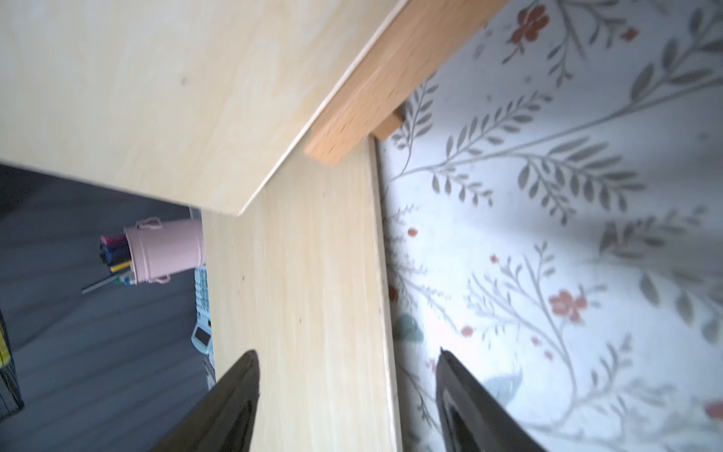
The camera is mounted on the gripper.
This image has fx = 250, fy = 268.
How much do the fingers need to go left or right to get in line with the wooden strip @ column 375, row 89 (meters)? 0.009 metres right.
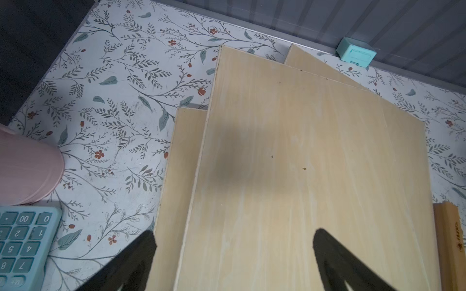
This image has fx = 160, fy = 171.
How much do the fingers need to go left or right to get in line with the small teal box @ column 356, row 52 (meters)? 0.259 metres right.
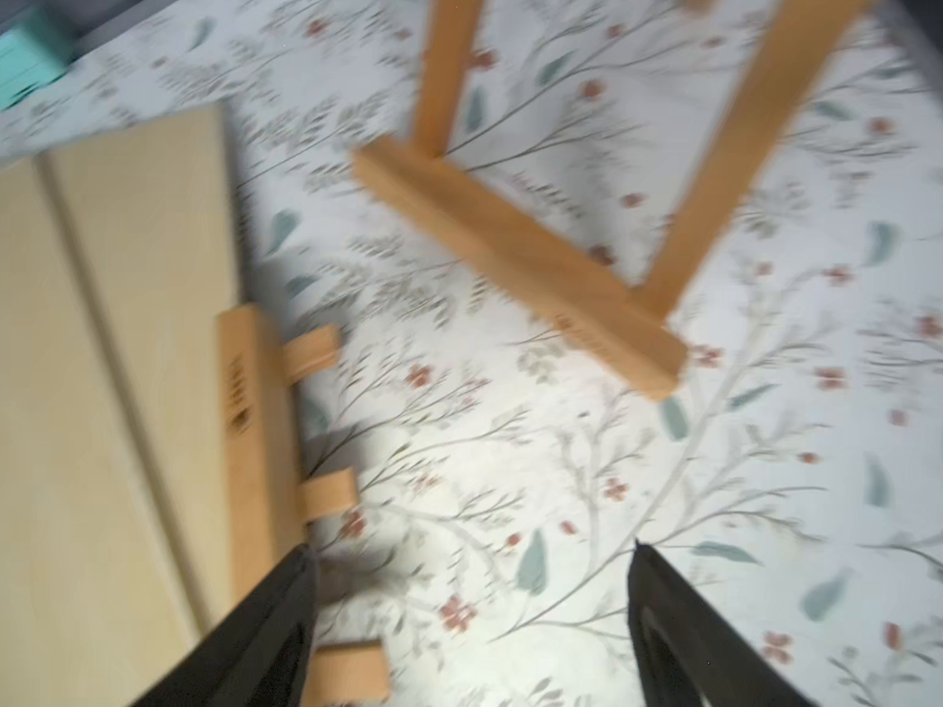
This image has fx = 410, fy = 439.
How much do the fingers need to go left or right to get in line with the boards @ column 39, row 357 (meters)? 0.239 metres left.
